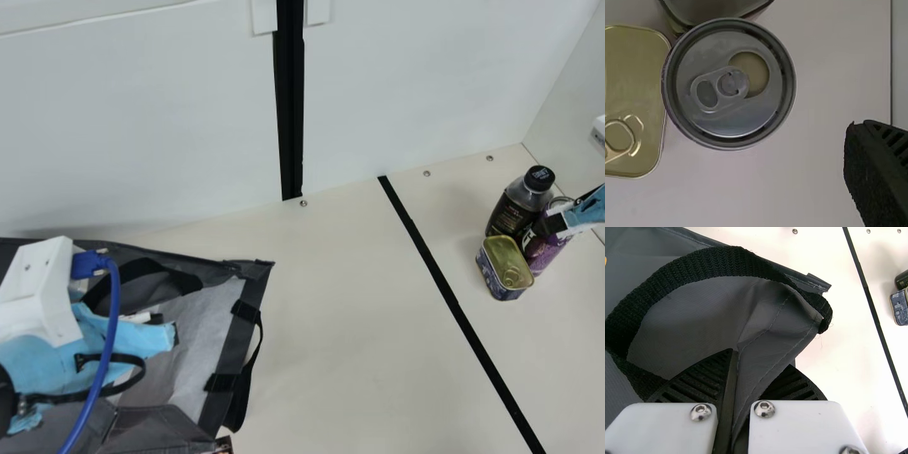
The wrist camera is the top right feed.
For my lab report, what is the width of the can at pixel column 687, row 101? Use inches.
2.2
